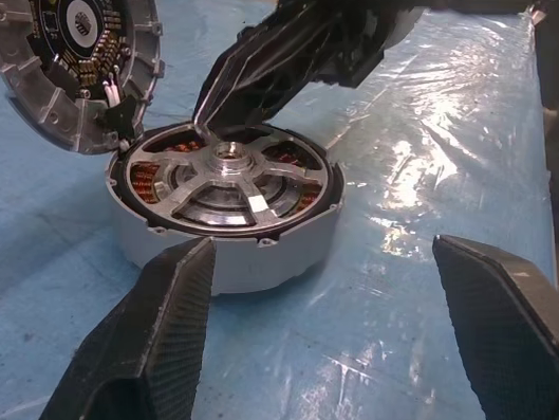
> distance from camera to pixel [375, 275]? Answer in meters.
0.175
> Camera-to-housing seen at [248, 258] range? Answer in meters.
0.133
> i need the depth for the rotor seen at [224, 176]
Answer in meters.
0.159
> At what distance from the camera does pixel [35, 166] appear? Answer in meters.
0.214
